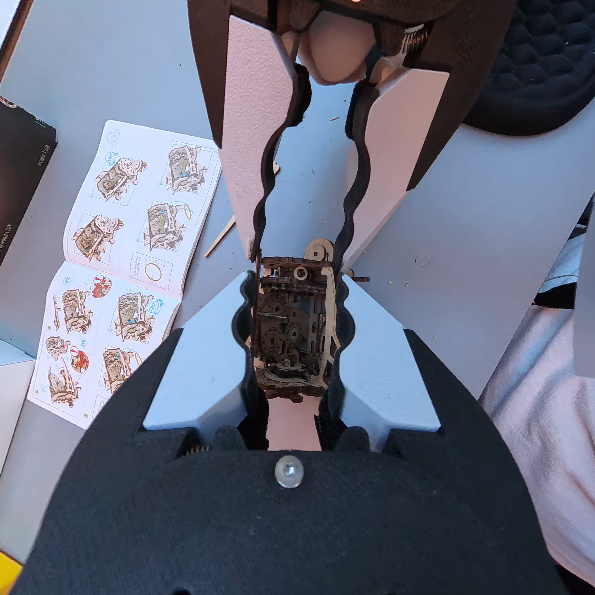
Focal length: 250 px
<question>Is the wooden model seen at [294, 325] less than 8.7 centimetres out from the lens? Answer yes or no.</question>
<answer>No.</answer>
<question>So how far away from us is the spot at pixel [118, 65] in this picture?</question>
<answer>About 25.7 centimetres.</answer>
<question>I want to know how far the spot at pixel [100, 424] is from the camera.</question>
<answer>About 6.3 centimetres.</answer>
<question>Report the depth value at the spot at pixel [108, 394].</question>
<answer>About 24.1 centimetres.</answer>
<question>How far from the camera would you say the spot at pixel [237, 248] is?</question>
<answer>About 22.6 centimetres.</answer>
<question>camera to the spot at pixel [187, 144] distance pls</question>
<answer>About 23.8 centimetres.</answer>
